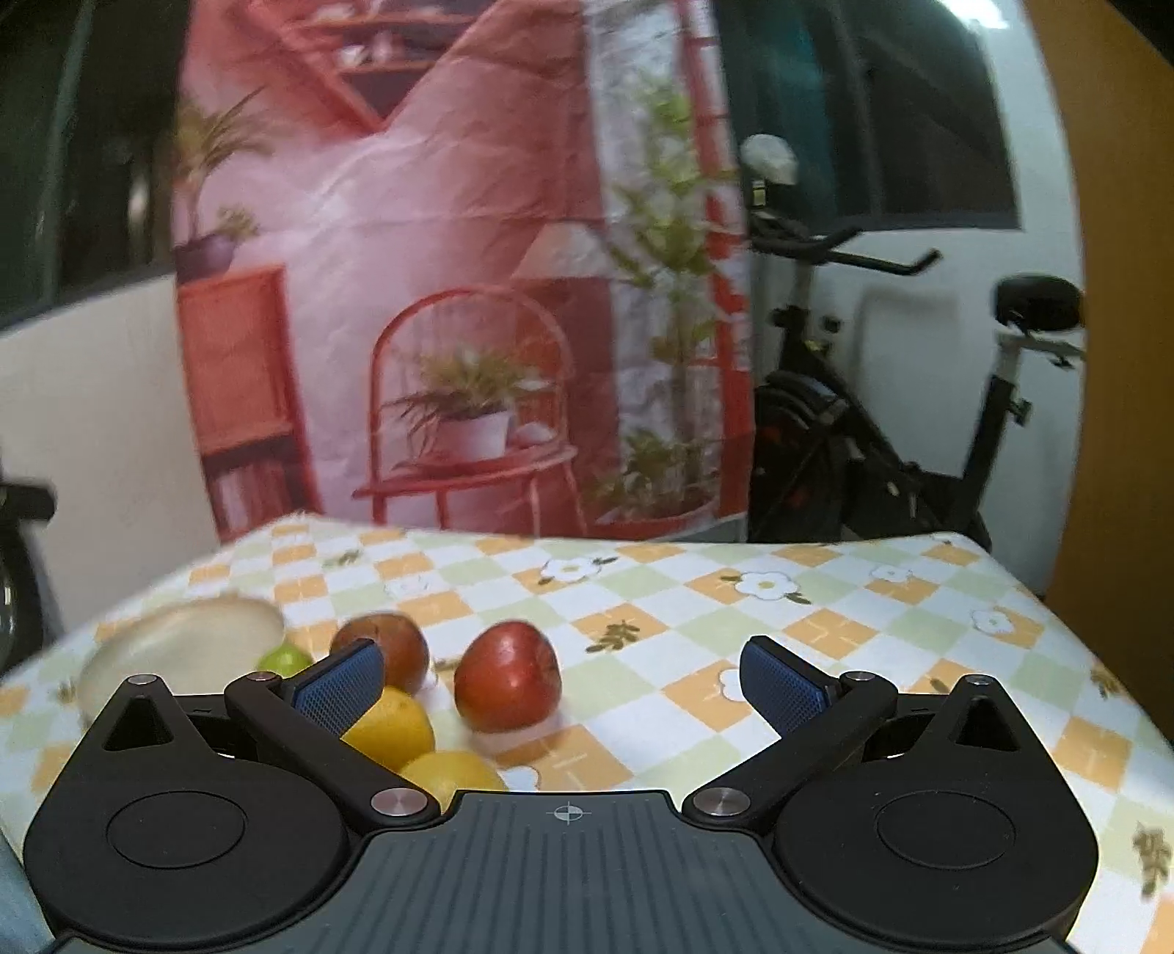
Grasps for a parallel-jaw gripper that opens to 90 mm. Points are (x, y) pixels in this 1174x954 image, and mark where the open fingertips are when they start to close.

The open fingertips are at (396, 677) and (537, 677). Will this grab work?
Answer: No

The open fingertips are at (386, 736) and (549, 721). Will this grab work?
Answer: No

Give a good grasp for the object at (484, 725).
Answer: [[437, 696], [579, 677]]

